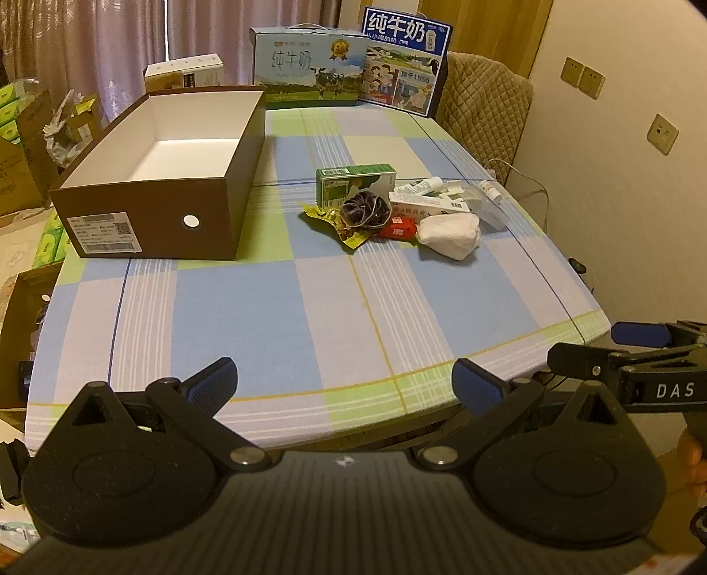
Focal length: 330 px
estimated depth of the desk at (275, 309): 33.6 cm
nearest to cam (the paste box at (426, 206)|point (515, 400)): Point (515, 400)
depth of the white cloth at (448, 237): 38.7 cm
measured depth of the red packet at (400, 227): 42.1 cm
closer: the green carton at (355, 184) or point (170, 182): Point (170, 182)
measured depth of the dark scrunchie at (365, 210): 40.2 cm
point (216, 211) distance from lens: 31.6 cm
